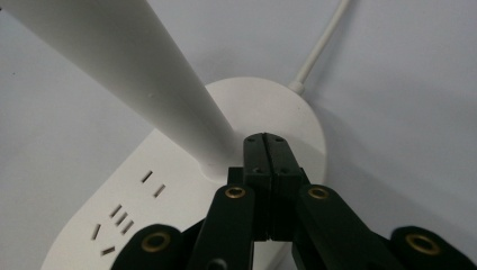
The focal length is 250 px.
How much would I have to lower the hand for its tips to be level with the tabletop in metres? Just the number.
0.042
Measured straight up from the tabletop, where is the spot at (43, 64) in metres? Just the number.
0.000
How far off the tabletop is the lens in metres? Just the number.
0.144
